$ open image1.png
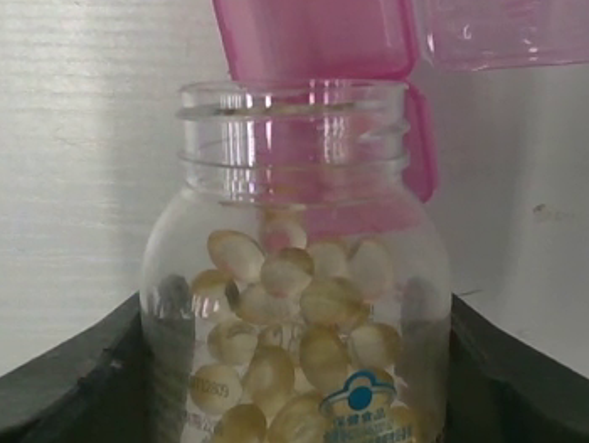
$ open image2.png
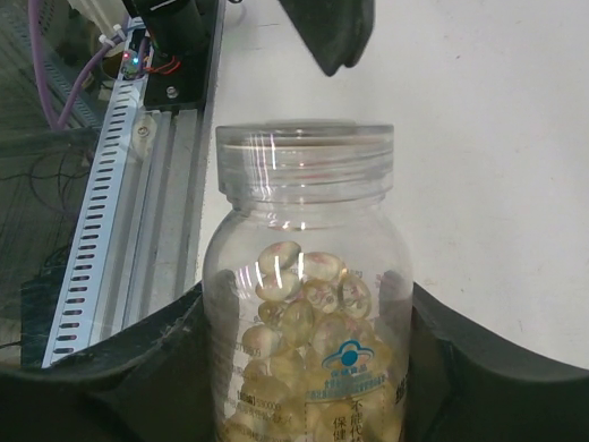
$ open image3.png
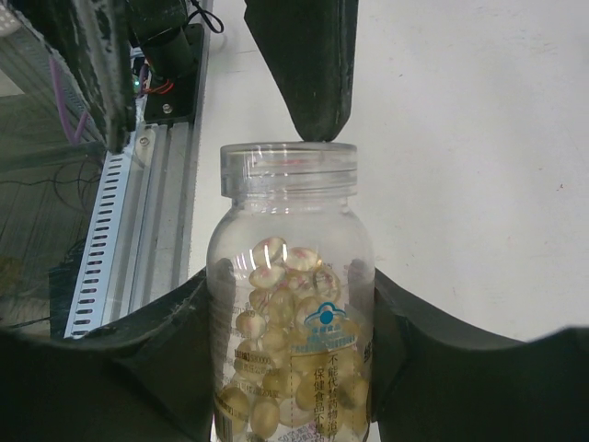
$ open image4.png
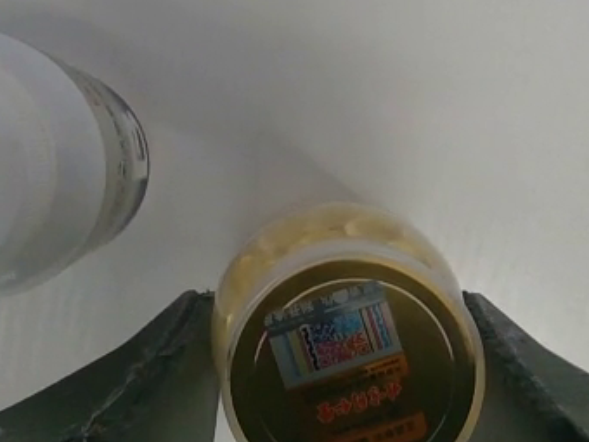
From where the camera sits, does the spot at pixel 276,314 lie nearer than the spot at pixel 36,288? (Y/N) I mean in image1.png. Y.
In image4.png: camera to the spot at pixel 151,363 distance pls 10.1 centimetres.
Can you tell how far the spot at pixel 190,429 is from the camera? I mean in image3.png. 9.1 centimetres.
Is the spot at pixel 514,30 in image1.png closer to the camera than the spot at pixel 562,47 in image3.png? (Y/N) Y.
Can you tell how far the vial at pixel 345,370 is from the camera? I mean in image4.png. 10.8 centimetres.
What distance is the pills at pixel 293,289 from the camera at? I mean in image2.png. 8.6 centimetres.
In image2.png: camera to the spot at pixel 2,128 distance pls 113.6 centimetres.
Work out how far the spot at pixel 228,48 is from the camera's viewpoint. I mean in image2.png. 53.3 centimetres.
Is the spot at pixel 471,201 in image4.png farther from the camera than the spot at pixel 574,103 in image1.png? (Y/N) Y.
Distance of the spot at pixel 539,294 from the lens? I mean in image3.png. 33.6 centimetres.
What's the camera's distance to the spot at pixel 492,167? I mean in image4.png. 19.5 centimetres.
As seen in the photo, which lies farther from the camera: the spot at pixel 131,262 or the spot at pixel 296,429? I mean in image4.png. The spot at pixel 131,262.
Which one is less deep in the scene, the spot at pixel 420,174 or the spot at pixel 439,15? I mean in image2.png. The spot at pixel 420,174.
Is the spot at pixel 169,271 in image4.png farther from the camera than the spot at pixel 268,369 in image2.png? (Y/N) Y.
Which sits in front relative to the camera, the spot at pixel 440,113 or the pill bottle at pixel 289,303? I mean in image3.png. The pill bottle at pixel 289,303.
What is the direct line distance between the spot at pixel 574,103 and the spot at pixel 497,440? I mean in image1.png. 10.3 centimetres.
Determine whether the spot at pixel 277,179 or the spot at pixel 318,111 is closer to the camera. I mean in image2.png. The spot at pixel 277,179.
